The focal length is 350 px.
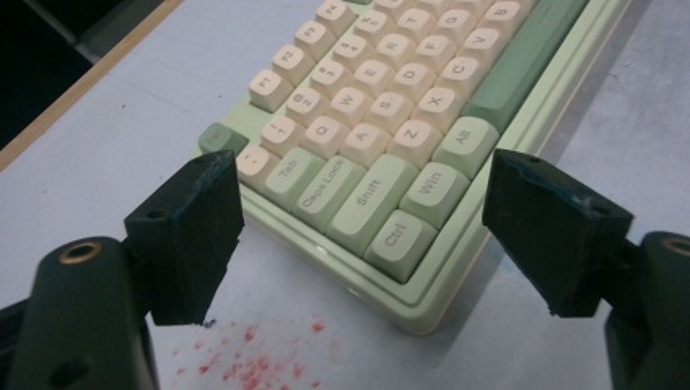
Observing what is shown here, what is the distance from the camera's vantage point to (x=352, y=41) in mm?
176

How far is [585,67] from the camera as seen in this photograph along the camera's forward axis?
0.153 meters

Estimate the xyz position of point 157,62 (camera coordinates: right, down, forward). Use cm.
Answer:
(-17.0, -12.0, 31.7)

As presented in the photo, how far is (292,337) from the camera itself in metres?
0.147

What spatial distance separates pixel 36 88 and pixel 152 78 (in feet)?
4.591

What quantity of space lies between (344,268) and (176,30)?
0.322 metres

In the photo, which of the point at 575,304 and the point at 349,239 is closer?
the point at 575,304

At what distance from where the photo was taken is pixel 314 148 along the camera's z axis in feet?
0.512

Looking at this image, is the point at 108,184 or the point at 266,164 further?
the point at 108,184

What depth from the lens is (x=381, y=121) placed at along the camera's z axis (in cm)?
15.0

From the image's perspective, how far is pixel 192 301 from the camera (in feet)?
0.255

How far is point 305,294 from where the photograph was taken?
0.507 ft

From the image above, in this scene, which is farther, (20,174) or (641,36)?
(20,174)

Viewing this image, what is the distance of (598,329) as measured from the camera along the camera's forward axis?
0.114 m

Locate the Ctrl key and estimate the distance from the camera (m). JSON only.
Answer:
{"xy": [399, 241], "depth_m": 0.121}

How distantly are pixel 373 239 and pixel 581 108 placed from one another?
0.111 m

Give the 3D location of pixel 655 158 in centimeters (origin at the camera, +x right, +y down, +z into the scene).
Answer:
(11.8, -1.4, 13.4)

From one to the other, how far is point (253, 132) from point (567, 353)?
158 mm
